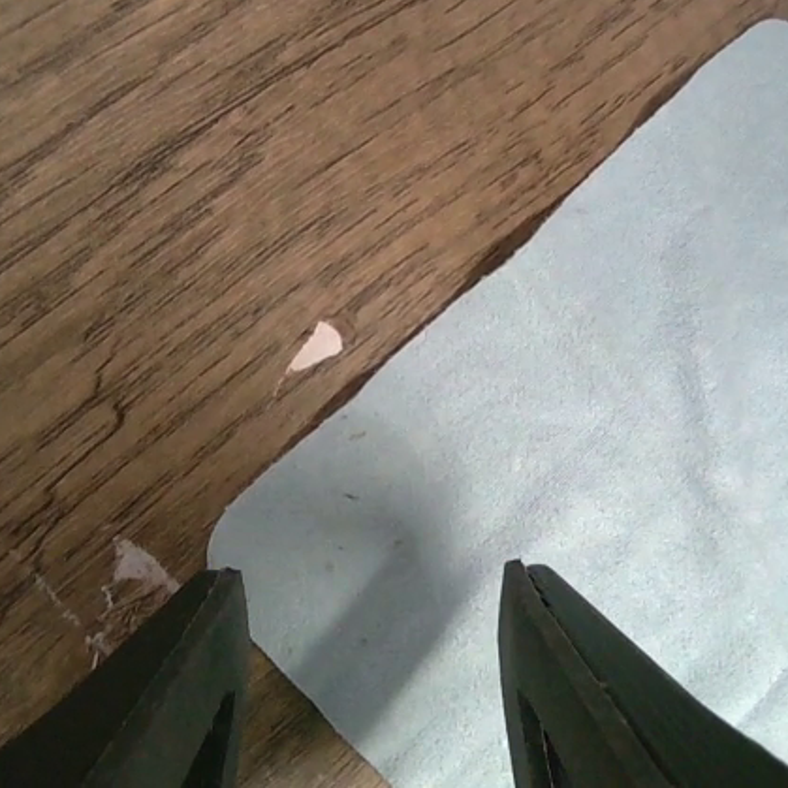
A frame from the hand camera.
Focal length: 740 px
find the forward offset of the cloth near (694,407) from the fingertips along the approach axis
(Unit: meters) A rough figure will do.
The cloth near (694,407): 0.03 meters.
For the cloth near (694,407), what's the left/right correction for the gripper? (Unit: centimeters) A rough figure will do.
Approximately 5 centimeters to the right.
